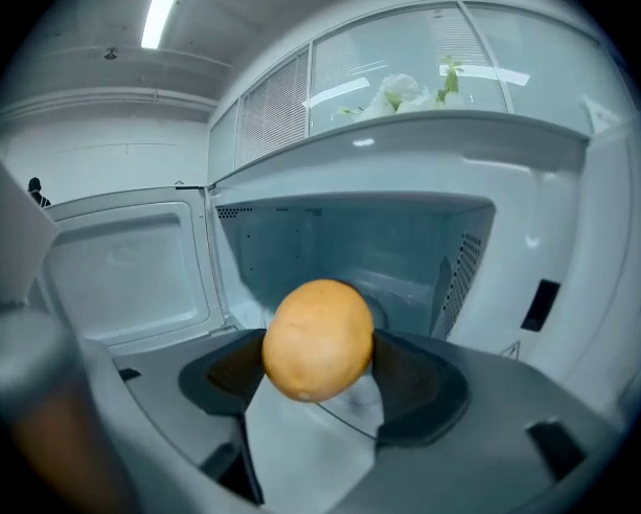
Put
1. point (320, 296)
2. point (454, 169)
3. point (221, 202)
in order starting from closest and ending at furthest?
1. point (454, 169)
2. point (320, 296)
3. point (221, 202)

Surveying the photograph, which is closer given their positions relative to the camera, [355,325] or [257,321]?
[355,325]

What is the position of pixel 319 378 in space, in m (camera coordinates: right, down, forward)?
(0.000, 0.056, 0.062)

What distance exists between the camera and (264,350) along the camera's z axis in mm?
75

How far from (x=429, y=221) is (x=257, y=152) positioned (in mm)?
1466

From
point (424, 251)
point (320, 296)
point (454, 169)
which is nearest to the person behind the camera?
point (454, 169)

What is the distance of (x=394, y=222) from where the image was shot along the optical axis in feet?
1.008

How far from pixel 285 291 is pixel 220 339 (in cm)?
26.3

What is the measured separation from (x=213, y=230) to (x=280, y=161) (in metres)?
0.175

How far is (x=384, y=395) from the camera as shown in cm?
6.9

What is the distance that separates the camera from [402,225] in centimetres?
29.9

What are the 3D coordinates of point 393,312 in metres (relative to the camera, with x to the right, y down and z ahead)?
(0.130, 0.099, 0.259)

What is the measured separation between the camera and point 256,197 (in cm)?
12.4

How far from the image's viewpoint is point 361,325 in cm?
8.2

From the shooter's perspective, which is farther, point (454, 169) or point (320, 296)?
point (320, 296)

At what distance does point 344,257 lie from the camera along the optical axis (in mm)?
396

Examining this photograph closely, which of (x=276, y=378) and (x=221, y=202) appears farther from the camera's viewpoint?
(x=221, y=202)

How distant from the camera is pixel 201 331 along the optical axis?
21.9cm

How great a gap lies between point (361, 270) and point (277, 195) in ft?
1.020

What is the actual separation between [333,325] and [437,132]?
9.5 cm

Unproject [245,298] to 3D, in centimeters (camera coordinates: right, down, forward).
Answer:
(-13.7, 7.7, 26.8)

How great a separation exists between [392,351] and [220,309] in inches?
10.76

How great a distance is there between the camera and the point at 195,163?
1908mm
